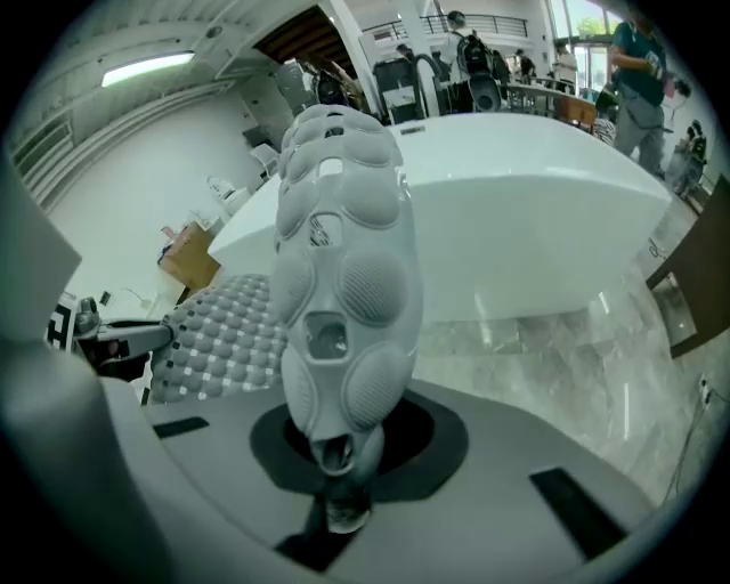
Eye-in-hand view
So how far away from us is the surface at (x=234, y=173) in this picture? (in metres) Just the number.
2.44
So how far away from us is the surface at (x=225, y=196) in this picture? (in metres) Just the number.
2.25
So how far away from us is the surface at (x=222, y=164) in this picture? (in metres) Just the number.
2.18
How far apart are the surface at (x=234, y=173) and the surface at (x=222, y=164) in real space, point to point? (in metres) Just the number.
0.29
